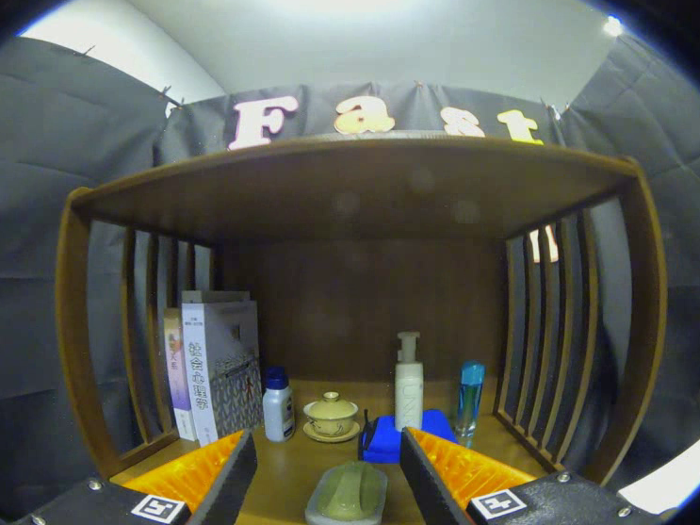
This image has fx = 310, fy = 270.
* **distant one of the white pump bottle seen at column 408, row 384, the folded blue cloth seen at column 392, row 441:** The white pump bottle.
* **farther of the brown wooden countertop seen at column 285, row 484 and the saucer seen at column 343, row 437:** The saucer.
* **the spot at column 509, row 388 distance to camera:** 442 millimeters.
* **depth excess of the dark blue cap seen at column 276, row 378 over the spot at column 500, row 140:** 208 millimeters.
